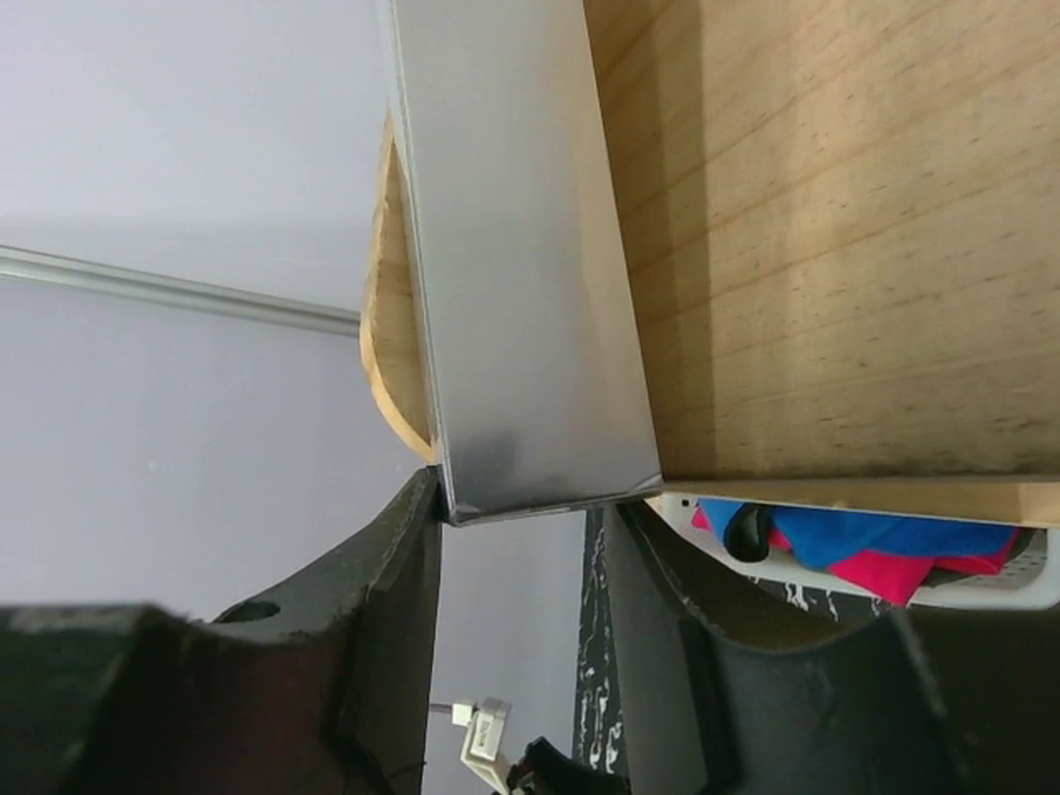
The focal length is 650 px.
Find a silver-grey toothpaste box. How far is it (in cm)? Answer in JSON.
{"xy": [512, 247], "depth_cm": 11.7}
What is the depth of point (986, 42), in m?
0.081
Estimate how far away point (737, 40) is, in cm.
12.4
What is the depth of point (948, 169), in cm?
8.3
